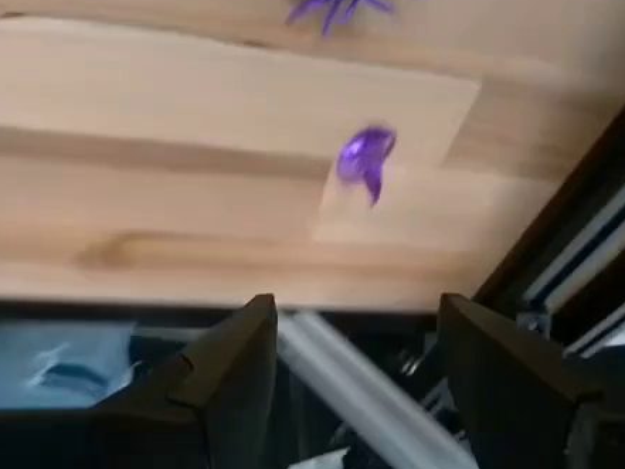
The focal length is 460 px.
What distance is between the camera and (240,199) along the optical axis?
16.1cm

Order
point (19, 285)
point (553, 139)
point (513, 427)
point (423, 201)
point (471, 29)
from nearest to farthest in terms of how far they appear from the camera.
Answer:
point (513, 427), point (471, 29), point (553, 139), point (423, 201), point (19, 285)

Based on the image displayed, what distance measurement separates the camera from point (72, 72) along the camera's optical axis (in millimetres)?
120

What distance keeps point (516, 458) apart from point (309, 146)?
102mm

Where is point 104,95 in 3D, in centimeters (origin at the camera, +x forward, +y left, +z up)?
(12.6, 5.7, 3.8)

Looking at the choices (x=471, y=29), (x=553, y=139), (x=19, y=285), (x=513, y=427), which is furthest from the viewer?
(x=19, y=285)

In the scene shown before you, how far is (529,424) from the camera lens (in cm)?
6.8

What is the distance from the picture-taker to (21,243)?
0.17 m

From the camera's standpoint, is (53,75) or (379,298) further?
(379,298)

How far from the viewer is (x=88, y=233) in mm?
169

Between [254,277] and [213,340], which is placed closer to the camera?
[213,340]

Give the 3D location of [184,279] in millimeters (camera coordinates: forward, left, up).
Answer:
(197, 54, -19)

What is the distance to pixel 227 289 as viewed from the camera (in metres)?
0.20

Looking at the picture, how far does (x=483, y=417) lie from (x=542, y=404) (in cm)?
1.9

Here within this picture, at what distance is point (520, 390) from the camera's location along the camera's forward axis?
70 mm

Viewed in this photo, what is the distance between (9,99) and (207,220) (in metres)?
0.07

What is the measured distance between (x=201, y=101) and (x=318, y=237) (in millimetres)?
71

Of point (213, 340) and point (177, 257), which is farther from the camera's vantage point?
point (177, 257)

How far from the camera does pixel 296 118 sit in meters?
0.14

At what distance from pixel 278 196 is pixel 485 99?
7.3 centimetres

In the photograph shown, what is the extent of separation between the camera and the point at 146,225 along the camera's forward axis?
169 millimetres

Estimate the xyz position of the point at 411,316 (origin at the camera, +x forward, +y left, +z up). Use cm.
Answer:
(23.1, -5.0, -4.2)
